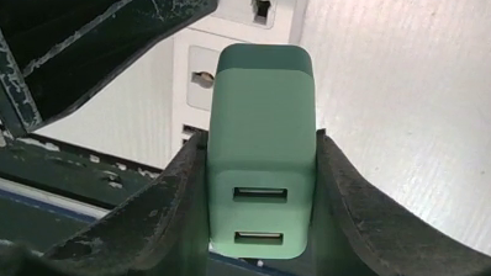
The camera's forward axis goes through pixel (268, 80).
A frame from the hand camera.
Input: camera frame is x right, y down, z forward. where is the mint-green USB plug, in centimetres?
Output: (-0.2, 0.9, 13.1)
